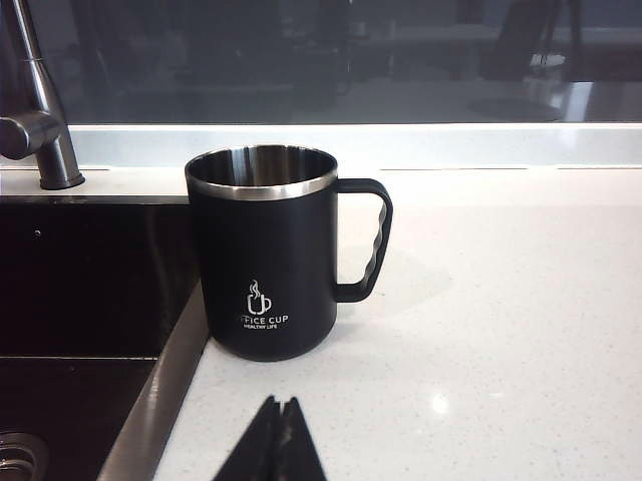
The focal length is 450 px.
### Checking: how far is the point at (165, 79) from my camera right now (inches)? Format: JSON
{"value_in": 22.7}

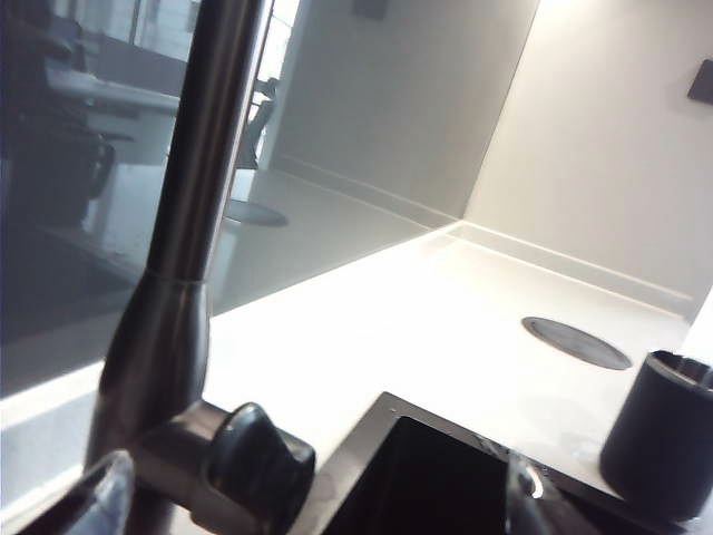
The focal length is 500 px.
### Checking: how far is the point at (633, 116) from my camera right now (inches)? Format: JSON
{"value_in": 48.2}

